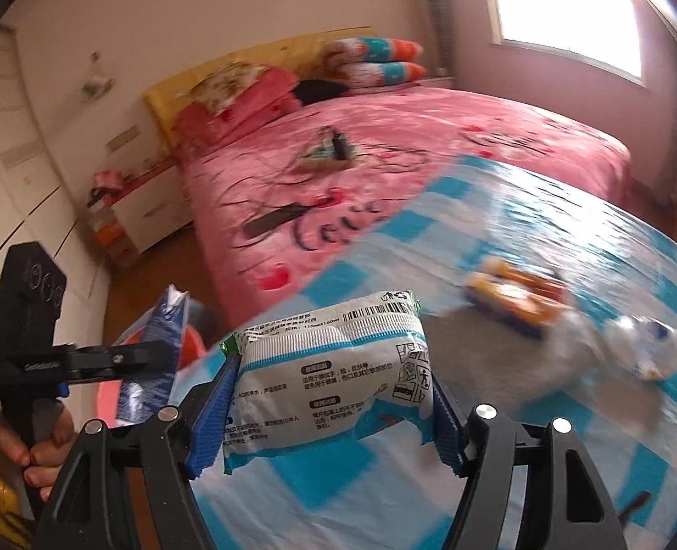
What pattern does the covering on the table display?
The table covering displays a blue and white checked pattern.

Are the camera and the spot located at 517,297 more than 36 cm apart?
no

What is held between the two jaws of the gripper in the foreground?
A white and blue package with printed text

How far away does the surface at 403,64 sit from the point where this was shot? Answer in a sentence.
It's 160.7 cm away.

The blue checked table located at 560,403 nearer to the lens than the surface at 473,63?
yes

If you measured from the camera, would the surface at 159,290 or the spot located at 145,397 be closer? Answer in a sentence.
It looks like the spot located at 145,397 is nearer.

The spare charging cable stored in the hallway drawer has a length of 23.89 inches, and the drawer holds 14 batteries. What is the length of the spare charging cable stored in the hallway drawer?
23.89 inches

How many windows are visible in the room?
One window

